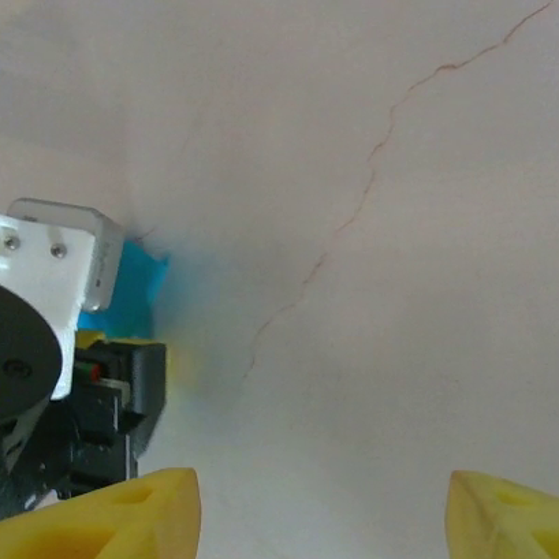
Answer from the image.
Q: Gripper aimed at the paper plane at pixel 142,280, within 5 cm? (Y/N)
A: N
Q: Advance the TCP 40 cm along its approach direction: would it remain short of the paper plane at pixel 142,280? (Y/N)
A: N
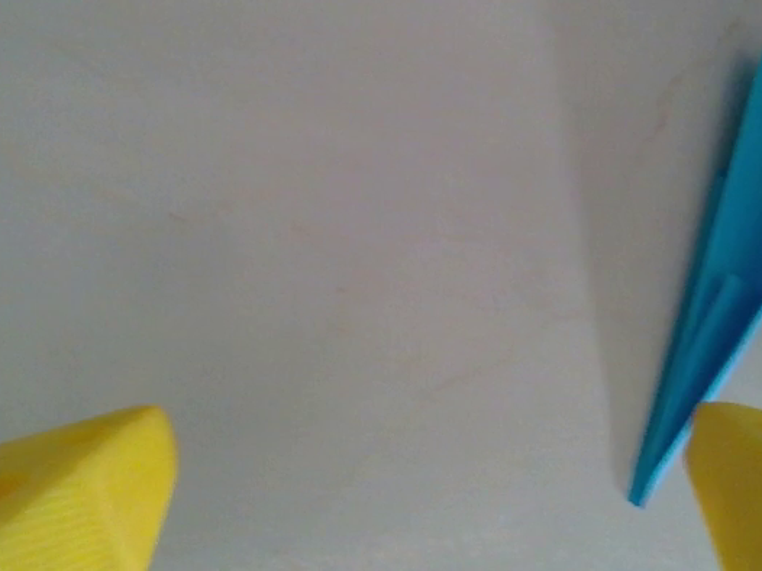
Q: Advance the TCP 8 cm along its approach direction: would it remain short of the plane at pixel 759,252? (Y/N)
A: Y
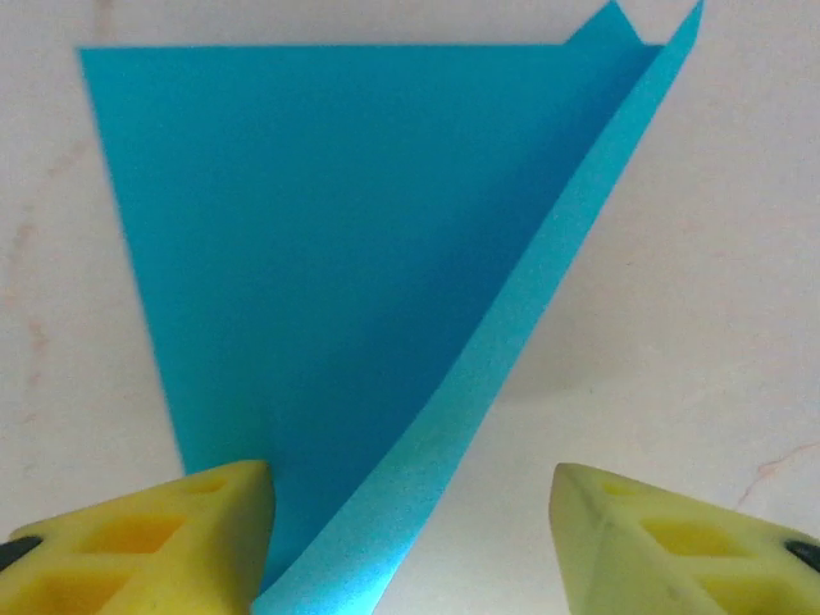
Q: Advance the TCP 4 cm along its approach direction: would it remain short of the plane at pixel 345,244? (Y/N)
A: N
